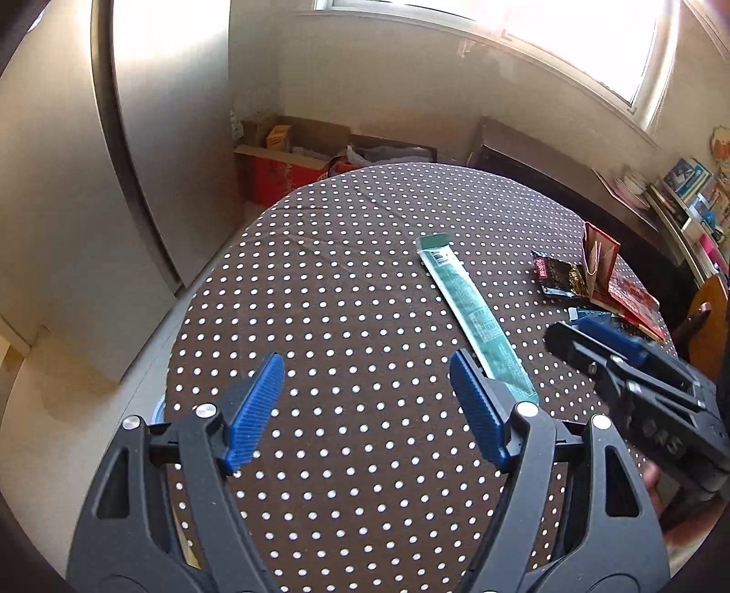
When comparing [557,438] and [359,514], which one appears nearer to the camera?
[557,438]

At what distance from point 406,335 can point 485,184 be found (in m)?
0.260

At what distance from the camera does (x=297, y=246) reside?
0.218 meters

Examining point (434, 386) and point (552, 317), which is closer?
point (434, 386)

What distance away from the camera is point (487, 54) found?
705 millimetres

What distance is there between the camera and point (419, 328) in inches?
7.35

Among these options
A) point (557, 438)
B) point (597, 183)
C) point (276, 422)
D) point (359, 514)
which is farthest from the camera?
point (597, 183)

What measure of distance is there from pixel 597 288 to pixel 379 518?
0.918 feet

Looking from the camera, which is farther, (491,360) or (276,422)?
(491,360)

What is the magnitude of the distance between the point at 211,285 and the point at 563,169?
0.965m

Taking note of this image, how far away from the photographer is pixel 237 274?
0.193 m

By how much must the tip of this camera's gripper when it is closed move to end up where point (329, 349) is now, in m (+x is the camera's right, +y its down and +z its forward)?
(-0.022, 0.007, 0.037)

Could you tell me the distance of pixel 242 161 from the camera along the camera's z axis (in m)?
1.125

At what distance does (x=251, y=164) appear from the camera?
3.713 ft

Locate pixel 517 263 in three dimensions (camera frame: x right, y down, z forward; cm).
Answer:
(14.5, -1.7, 24.4)

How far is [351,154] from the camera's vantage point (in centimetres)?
100.3

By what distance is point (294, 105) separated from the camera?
1121 millimetres

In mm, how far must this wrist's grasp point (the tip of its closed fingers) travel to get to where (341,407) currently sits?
41

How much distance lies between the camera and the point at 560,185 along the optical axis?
1.952ft

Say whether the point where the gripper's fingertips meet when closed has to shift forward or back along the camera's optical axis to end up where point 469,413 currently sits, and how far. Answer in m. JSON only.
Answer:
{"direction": "back", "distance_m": 0.042}

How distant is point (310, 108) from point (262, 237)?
1.191m

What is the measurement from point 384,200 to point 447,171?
12.6 cm

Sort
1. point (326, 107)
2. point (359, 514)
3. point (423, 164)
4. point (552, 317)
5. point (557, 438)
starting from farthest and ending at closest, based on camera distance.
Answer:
point (326, 107), point (423, 164), point (552, 317), point (359, 514), point (557, 438)

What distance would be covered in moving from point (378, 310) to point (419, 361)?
0.044 meters

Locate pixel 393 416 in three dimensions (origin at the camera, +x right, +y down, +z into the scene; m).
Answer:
(0.015, 0.076, 0.146)

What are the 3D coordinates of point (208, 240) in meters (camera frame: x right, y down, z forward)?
(-0.638, -0.167, 1.006)

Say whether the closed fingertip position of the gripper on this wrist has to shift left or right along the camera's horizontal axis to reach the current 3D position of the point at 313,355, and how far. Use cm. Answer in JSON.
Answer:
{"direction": "left", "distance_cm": 3.2}
